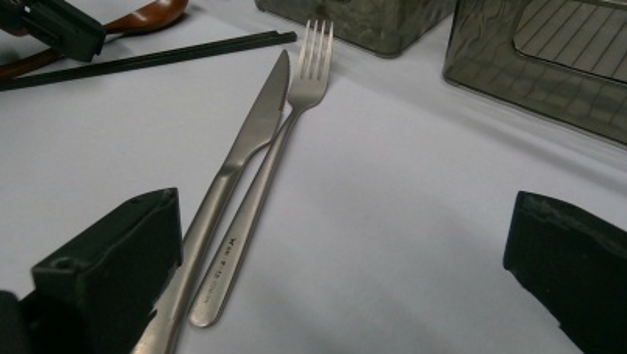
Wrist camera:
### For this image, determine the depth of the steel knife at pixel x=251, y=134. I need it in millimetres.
Approx. 195 mm

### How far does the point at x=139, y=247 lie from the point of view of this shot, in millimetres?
Approx. 68 mm

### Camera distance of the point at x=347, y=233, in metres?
Approx. 0.152 m

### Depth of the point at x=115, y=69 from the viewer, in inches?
Approx. 10.2 in

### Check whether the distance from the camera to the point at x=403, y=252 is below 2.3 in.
No

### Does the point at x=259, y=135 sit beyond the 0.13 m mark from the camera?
Yes

